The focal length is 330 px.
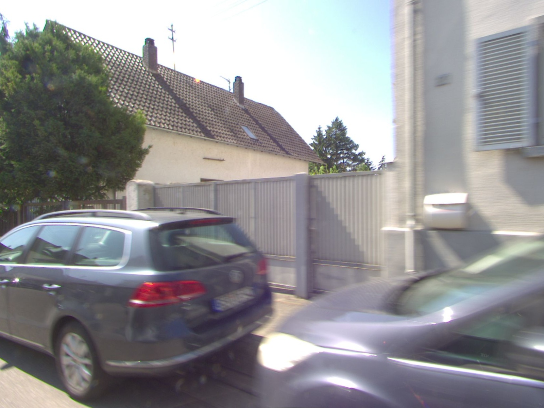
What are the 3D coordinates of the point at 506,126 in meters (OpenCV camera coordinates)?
(2.48, -0.78, 3.41)

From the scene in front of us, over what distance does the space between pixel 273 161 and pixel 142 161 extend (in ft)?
29.7

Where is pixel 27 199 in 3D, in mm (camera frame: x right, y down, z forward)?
(-7867, -127, 11227)

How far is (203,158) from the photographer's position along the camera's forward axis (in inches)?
617

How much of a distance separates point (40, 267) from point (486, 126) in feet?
15.3

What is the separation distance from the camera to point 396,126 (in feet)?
13.8

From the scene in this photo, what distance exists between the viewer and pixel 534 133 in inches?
129

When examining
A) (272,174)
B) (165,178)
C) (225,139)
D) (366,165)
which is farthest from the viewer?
(366,165)

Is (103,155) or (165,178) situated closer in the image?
(103,155)

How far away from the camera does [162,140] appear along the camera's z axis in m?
14.0

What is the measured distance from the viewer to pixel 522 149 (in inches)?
131

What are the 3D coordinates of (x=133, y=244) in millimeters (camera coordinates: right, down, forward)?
(-1105, 317, 2738)

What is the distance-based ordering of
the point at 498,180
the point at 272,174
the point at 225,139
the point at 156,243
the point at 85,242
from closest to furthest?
the point at 156,243
the point at 85,242
the point at 498,180
the point at 225,139
the point at 272,174

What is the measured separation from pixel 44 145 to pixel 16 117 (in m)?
1.45

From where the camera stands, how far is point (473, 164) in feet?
12.0

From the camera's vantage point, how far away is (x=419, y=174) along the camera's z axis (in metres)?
4.03

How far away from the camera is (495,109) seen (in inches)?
136

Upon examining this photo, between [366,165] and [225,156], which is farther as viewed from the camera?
[366,165]

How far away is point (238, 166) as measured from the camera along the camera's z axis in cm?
1744

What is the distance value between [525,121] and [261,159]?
16044 mm

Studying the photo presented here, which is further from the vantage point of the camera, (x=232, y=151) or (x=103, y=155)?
(x=232, y=151)

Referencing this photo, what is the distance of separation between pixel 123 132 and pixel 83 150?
1.16 metres

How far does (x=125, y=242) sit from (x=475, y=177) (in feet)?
11.9
